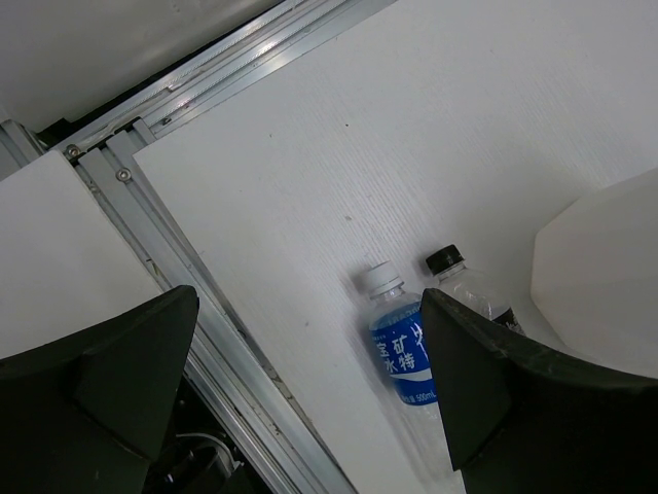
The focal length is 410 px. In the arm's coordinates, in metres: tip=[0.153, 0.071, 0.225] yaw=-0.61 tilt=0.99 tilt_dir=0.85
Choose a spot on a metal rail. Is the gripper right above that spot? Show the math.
Metal rail: pixel (155, 220)
Going straight down, the gripper lands at: (279, 291)
Offset right in the image ≈ -0.110 m
Offset up in the image ≈ 0.063 m
Image right, in the arm's axes = (cos(yaw), sin(yaw)) = (cos(-0.61), sin(-0.61)) = (0.820, -0.573)
Image up, in the arm's axes = (-sin(yaw), cos(yaw)) = (0.573, 0.820)
Move = offset right · image right + offset up · image up = -0.110 · (0.820, -0.573) + 0.063 · (0.573, 0.820) = (-0.054, 0.115) m
New position = tip + move = (0.153, 0.071) + (-0.054, 0.115) = (0.099, 0.186) m
Distance to move = √((-0.054)² + 0.115²) = 0.127 m
Lined up (within 0.02 m)? 0.127 ≥ 0.02, so no
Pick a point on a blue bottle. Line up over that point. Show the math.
Blue bottle: pixel (403, 355)
Going straight down, the gripper lands at: (279, 291)
Offset right in the image ≈ 0.095 m
Offset up in the image ≈ -0.048 m
Image right, in the arm's axes = (cos(yaw), sin(yaw)) = (cos(-0.61), sin(-0.61)) = (0.820, -0.573)
Image up, in the arm's axes = (-sin(yaw), cos(yaw)) = (0.573, 0.820)
Move = offset right · image right + offset up · image up = 0.095 · (0.820, -0.573) + (-0.048) · (0.573, 0.820) = (0.050, -0.094) m
New position = tip + move = (0.153, 0.071) + (0.050, -0.094) = (0.203, -0.023) m
Distance to move = √(0.050² + (-0.094)²) = 0.106 m
Lined up before the move (within 0.02 m)? 0.106 ≥ 0.02, so no
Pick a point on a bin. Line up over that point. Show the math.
Bin: pixel (607, 279)
Going straight down, the gripper lands at: (279, 291)
Offset right in the image ≈ 0.234 m
Offset up in the image ≈ 0.010 m
Image right, in the arm's axes = (cos(yaw), sin(yaw)) = (cos(-0.61), sin(-0.61)) = (0.820, -0.573)
Image up, in the arm's axes = (-sin(yaw), cos(yaw)) = (0.573, 0.820)
Move = offset right · image right + offset up · image up = 0.234 · (0.820, -0.573) + 0.010 · (0.573, 0.820) = (0.198, -0.126) m
New position = tip + move = (0.153, 0.071) + (0.198, -0.126) = (0.351, -0.055) m
Distance to move = √(0.198² + (-0.126)²) = 0.235 m
Lined up before the move (within 0.02 m)? 0.235 ≥ 0.02, so no
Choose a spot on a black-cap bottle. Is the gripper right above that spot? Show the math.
Black-cap bottle: pixel (468, 289)
Going straight down, the gripper lands at: (279, 291)
Offset right in the image ≈ 0.157 m
Offset up in the image ≈ 0.002 m
Image right, in the arm's axes = (cos(yaw), sin(yaw)) = (cos(-0.61), sin(-0.61)) = (0.820, -0.573)
Image up, in the arm's axes = (-sin(yaw), cos(yaw)) = (0.573, 0.820)
Move = offset right · image right + offset up · image up = 0.157 · (0.820, -0.573) + 0.002 · (0.573, 0.820) = (0.130, -0.088) m
New position = tip + move = (0.153, 0.071) + (0.130, -0.088) = (0.283, -0.017) m
Distance to move = √(0.130² + (-0.088)²) = 0.157 m
Lined up (within 0.02 m)? 0.157 ≥ 0.02, so no
